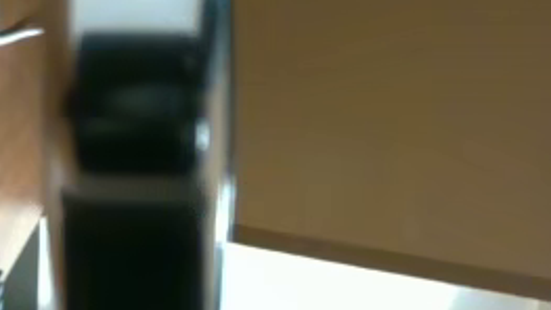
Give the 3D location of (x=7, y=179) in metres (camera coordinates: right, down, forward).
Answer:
(-0.279, 0.026, 0.681)

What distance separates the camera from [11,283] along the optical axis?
72.0cm

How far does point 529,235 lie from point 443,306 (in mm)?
1777

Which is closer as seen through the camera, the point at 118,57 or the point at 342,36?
the point at 118,57

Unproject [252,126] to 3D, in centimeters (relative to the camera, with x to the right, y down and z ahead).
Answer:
(-3.3, -3.8, 90.7)

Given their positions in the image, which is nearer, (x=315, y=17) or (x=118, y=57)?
(x=118, y=57)

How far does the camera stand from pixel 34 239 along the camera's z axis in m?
0.818

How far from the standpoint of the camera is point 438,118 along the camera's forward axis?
900 mm

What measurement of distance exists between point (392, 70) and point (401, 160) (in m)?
0.123

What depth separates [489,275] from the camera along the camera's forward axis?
3.226ft

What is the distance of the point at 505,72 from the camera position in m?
0.877

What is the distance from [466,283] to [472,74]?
292 millimetres

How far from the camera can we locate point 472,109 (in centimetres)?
89.5

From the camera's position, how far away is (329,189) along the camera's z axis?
0.941 metres

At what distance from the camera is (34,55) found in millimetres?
713

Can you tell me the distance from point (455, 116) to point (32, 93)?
0.522 meters

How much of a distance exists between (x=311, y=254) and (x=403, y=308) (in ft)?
5.876

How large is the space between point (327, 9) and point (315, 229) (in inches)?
12.01

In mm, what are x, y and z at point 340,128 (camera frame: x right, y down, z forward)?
(81, -35, 906)

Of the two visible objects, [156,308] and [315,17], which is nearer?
[156,308]

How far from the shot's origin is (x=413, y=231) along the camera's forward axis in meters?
0.962
